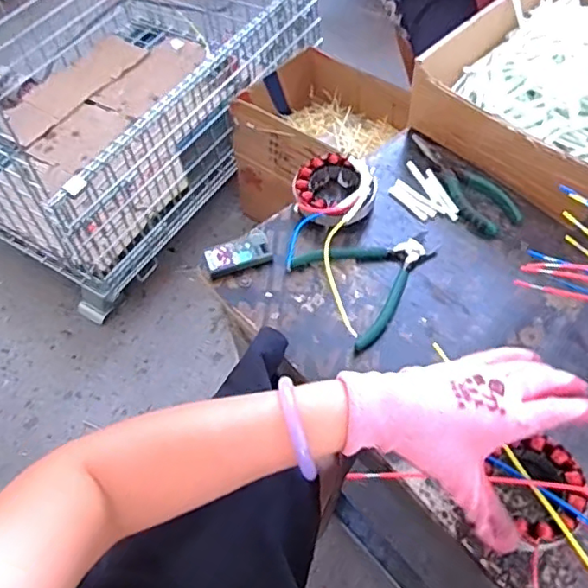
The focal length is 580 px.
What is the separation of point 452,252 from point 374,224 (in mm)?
88

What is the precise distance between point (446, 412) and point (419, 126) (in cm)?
41.7

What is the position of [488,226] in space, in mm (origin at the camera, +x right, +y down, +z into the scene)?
(204, -70, 614)

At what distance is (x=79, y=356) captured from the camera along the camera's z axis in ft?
4.020

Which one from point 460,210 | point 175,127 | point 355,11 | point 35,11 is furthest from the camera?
point 355,11

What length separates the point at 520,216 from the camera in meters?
0.620

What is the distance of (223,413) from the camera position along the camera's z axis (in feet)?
1.275

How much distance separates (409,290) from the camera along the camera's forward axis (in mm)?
579

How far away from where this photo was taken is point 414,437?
372mm

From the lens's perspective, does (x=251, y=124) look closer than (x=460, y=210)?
No

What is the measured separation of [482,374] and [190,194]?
0.933m

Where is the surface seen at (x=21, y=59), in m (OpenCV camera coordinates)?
(-0.690, -0.594, 1.480)

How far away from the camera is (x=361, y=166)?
63.3 cm

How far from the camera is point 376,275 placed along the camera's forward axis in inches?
23.50

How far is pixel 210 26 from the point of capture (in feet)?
5.328

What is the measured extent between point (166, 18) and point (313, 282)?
53.43 inches

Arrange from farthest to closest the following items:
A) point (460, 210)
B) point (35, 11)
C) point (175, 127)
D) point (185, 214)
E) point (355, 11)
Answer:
point (355, 11) > point (35, 11) > point (185, 214) > point (175, 127) > point (460, 210)

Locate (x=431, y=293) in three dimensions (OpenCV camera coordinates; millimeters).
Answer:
(136, 0, 578)

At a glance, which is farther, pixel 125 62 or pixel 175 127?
pixel 125 62

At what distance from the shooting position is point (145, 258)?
1.179 metres

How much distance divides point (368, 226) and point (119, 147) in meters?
0.579

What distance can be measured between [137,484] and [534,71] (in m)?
0.625

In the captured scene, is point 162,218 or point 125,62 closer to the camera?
point 162,218
